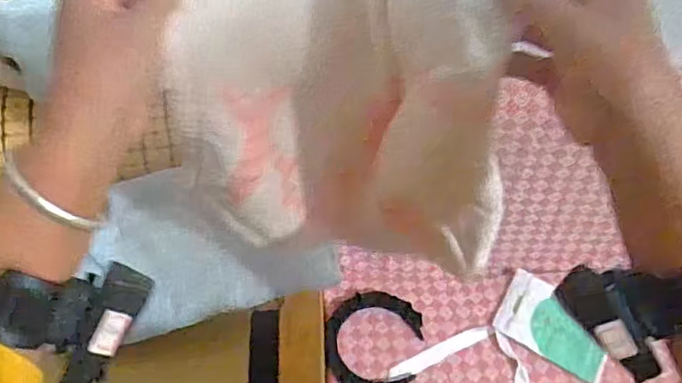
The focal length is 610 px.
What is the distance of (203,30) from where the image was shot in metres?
0.384

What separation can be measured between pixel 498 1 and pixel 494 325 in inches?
34.88

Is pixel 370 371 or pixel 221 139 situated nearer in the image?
pixel 221 139

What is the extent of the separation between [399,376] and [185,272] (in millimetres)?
539

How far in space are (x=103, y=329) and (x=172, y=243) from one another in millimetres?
341

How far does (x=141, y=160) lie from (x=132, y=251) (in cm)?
11.1

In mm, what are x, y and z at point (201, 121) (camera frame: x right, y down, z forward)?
(-100, -50, 432)

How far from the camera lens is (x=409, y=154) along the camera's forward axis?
0.488 metres

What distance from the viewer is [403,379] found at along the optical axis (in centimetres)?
107.8

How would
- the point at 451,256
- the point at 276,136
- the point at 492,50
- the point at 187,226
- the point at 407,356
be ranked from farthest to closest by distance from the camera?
1. the point at 407,356
2. the point at 187,226
3. the point at 451,256
4. the point at 276,136
5. the point at 492,50

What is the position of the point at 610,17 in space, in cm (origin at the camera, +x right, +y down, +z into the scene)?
(14.7, -9.5, 33.8)

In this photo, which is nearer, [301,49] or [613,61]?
[613,61]

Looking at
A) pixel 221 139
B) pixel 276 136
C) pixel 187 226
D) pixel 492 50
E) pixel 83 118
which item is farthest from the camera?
pixel 187 226

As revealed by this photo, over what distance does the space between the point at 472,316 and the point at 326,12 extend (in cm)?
80.7

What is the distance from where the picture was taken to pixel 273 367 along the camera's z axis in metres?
0.968

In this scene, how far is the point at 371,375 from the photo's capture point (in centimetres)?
106.7

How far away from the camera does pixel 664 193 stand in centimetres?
33.4

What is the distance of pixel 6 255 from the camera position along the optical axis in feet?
0.988

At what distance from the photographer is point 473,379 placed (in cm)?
109.2

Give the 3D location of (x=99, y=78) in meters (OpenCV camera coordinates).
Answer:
(-0.128, -0.060, 0.317)

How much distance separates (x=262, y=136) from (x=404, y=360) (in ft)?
2.405

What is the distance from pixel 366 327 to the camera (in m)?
1.126

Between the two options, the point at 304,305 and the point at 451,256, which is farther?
the point at 304,305
